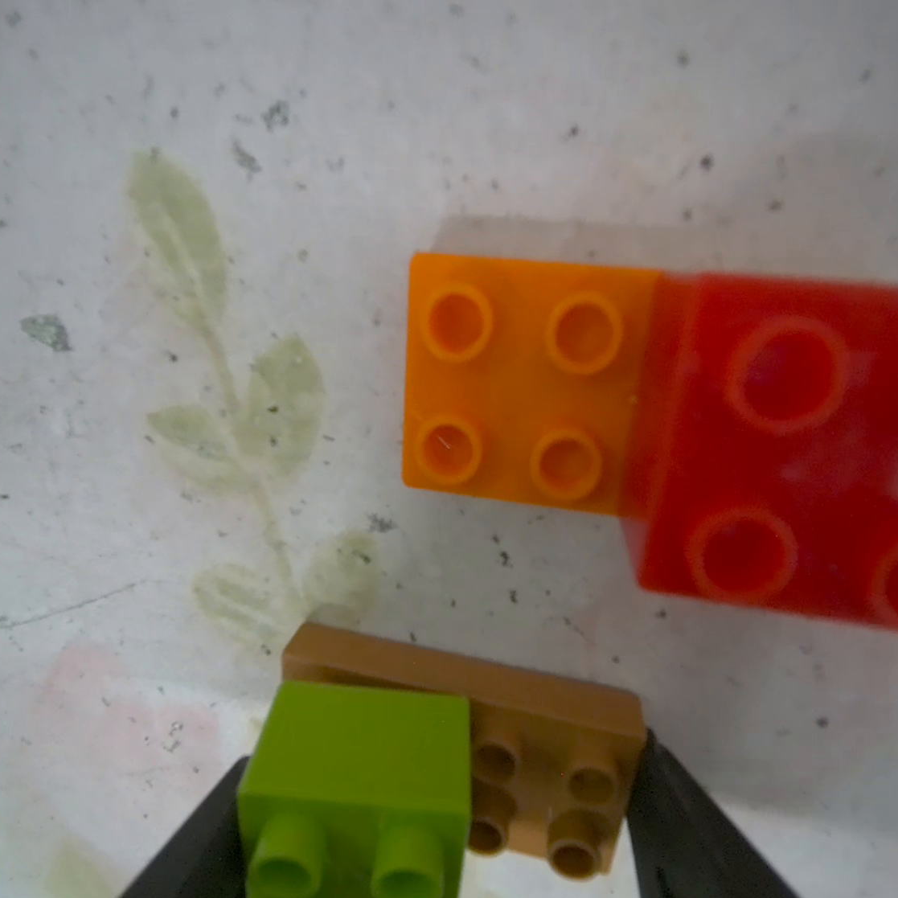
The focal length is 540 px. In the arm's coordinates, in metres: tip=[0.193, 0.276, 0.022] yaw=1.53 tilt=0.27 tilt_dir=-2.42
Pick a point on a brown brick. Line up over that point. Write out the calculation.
Brown brick: at (557, 802)
Going straight down, the gripper lands at: (448, 780)
Error right in the picture ≈ 0.019 m
Error up in the picture ≈ -0.002 m
Picture right, in the arm's axes = (cos(yaw), sin(yaw)) = (cos(1.53), sin(1.53)) = (0.041, 0.999)
Picture up, in the arm's axes = (-sin(yaw), cos(yaw)) = (-0.999, 0.041)
Move = error right × picture right + error up × picture up = 0.019 × (0.041, 0.999) + (-0.002) × (-0.999, 0.041) = (0.003, 0.019) m
Goal = tip + move = (0.193, 0.276) + (0.003, 0.019) = (0.196, 0.295) m
Length of the move = √(0.003² + 0.019²) = 0.019 m
Lined up already (within 0.02 m)? 0.019 < 0.02, so yes
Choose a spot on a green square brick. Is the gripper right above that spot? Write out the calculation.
Green square brick: at (356, 777)
Going straight down, the gripper lands at: (448, 780)
Error right in the picture ≈ -0.010 m
Error up in the picture ≈ 0.017 m
Picture right, in the arm's axes = (cos(yaw), sin(yaw)) = (cos(1.53), sin(1.53)) = (0.041, 0.999)
Picture up, in the arm's axes = (-sin(yaw), cos(yaw)) = (-0.999, 0.041)
Move = error right × picture right + error up × picture up = -0.010 × (0.041, 0.999) + 0.017 × (-0.999, 0.041) = (-0.017, -0.009) m
Goal = tip + move = (0.193, 0.276) + (-0.017, -0.009) = (0.176, 0.267) m
Length of the move = √((-0.017)² + (-0.009)²) = 0.019 m
Lined up (within 0.02 m)? 0.019 < 0.02, so yes
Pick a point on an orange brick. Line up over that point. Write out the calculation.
Orange brick: at (523, 384)
Going straight down, the gripper lands at: (448, 780)
Error right in the picture ≈ 0.010 m
Error up in the picture ≈ 0.065 m
Picture right, in the arm's axes = (cos(yaw), sin(yaw)) = (cos(1.53), sin(1.53)) = (0.041, 0.999)
Picture up, in the arm's axes = (-sin(yaw), cos(yaw)) = (-0.999, 0.041)
Move = error right × picture right + error up × picture up = 0.010 × (0.041, 0.999) + 0.065 × (-0.999, 0.041) = (-0.065, 0.013) m
Goal = tip + move = (0.193, 0.276) + (-0.065, 0.013) = (0.128, 0.289) m
Length of the move = √((-0.065)² + 0.013²) = 0.066 m
Lined up already (within 0.02 m)? 0.066 ≥ 0.02, so no
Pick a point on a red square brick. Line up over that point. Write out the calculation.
Red square brick: at (850, 451)
Going straight down, the gripper lands at: (448, 780)
Error right in the picture ≈ 0.041 m
Error up in the picture ≈ 0.063 m
Picture right, in the arm's axes = (cos(yaw), sin(yaw)) = (cos(1.53), sin(1.53)) = (0.041, 0.999)
Picture up, in the arm's axes = (-sin(yaw), cos(yaw)) = (-0.999, 0.041)
Move = error right × picture right + error up × picture up = 0.041 × (0.041, 0.999) + 0.063 × (-0.999, 0.041) = (-0.061, 0.044) m
Goal = tip + move = (0.193, 0.276) + (-0.061, 0.044) = (0.132, 0.320) m
Length of the move = √((-0.061)² + 0.044²) = 0.075 m
Lined up already (within 0.02 m)? 0.075 ≥ 0.02, so no
